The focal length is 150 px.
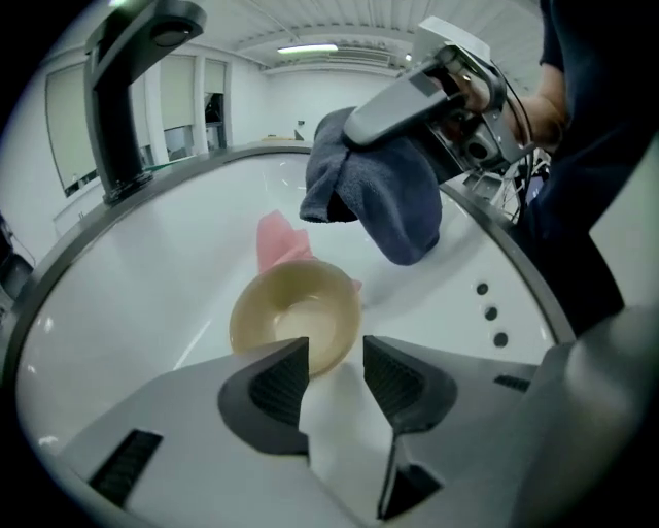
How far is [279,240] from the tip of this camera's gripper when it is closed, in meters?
0.167

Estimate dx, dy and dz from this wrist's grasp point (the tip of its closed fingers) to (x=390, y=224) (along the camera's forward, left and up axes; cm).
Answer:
(-1.0, -3.2, 8.0)

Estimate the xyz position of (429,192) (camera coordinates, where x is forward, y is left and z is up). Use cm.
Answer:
(9.8, -7.2, 5.2)

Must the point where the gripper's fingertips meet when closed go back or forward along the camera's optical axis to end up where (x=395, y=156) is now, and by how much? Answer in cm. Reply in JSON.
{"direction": "back", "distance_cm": 2.0}

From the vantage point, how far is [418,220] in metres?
0.103

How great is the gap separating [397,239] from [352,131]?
3.11 inches

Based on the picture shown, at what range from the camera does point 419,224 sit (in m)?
0.105

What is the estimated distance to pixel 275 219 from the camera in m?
0.230

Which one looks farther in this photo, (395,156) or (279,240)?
(279,240)

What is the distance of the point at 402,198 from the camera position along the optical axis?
0.318 feet

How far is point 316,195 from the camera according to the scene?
98mm

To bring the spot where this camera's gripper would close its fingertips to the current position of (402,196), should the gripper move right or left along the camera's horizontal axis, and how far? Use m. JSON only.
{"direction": "right", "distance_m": 0.040}

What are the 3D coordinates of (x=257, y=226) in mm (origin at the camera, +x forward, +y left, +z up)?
(217, 110, 55)

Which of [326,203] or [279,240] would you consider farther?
[279,240]

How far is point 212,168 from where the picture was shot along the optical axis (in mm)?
148

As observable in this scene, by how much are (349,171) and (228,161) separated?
192 millimetres

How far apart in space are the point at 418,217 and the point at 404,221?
1.3 centimetres

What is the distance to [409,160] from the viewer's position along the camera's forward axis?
9.1 cm

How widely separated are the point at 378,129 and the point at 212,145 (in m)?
4.373

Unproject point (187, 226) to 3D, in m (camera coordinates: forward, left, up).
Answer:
(0.125, 0.149, 0.038)

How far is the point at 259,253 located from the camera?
0.704 feet

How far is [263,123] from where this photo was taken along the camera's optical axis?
327.2cm

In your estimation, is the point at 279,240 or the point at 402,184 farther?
the point at 279,240

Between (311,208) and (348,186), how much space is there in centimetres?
2.8

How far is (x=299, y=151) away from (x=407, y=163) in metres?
0.209
